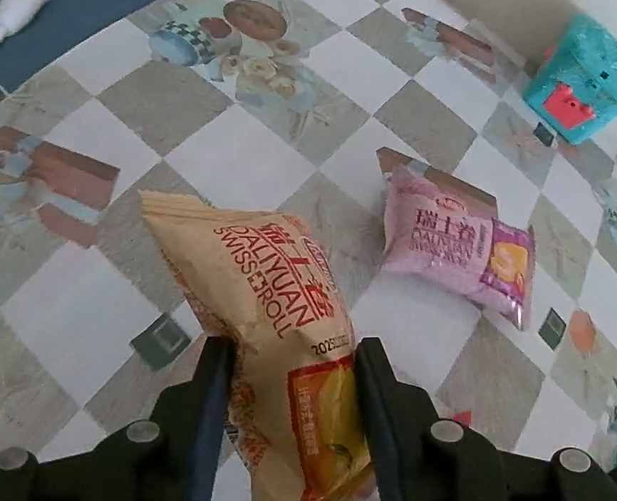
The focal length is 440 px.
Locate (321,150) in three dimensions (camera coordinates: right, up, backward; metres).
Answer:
(0.008, 0.061, -0.262)

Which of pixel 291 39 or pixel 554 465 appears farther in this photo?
pixel 291 39

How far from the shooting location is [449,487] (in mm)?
67

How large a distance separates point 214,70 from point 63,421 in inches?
8.89

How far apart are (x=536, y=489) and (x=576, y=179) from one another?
335 mm

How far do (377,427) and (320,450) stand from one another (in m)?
0.021

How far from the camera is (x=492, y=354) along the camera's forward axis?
0.241m

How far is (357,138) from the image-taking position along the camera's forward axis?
0.894 ft

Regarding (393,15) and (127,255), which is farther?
(393,15)

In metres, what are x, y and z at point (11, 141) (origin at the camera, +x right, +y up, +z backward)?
(-0.177, 0.064, -0.211)

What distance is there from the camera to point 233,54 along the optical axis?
0.899ft

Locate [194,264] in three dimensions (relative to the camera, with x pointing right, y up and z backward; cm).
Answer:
(-3.0, -0.4, -11.2)

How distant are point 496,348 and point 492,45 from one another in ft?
0.944

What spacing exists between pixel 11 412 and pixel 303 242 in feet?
0.545

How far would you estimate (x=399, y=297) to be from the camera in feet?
0.785

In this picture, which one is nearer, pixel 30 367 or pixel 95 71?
pixel 30 367

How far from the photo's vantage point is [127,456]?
0.070 metres

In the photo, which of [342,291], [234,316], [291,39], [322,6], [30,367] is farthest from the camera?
[322,6]

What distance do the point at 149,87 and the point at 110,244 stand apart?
0.351 feet

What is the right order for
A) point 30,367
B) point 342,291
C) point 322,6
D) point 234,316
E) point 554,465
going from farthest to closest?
point 322,6 > point 342,291 > point 30,367 > point 234,316 > point 554,465

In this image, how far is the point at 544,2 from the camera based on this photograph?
320mm

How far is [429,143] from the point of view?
288 millimetres

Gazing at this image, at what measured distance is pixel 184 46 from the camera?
0.267 metres
